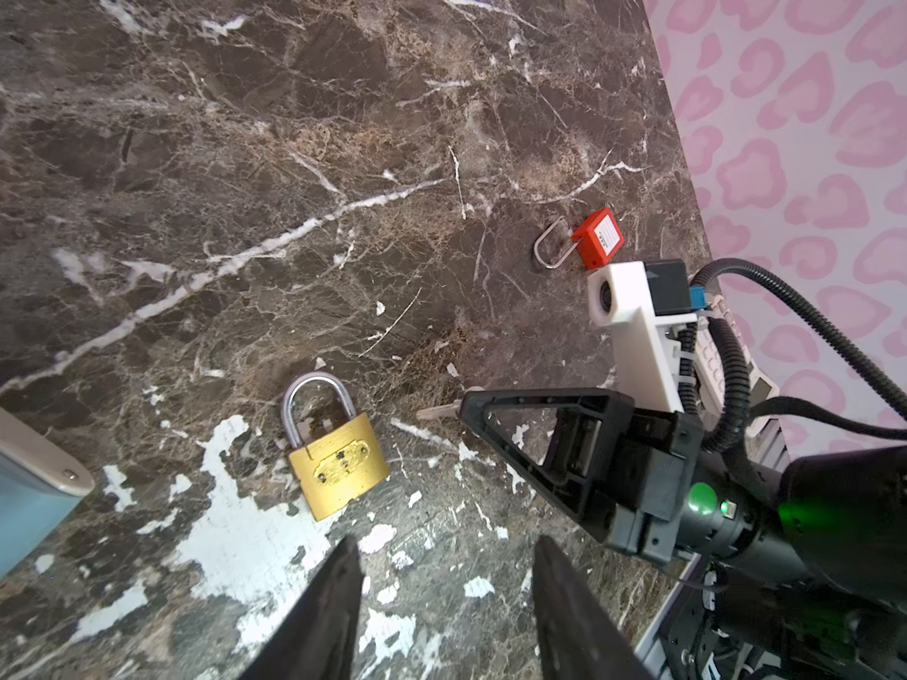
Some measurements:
Q1. Shifting the gripper to the camera's left: is that moving closer to the padlock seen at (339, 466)?
a: yes
b: no
A1. a: yes

Q2. When packing items in order from the camera's right side to its left side, would the gripper be packed before the padlock?
a: yes
b: no
A2. a: yes

Q3. If the steel shackle slid sideways at a constant speed, which way, left or right, would get it out of the photo later?
a: right
b: left
A3. a: right

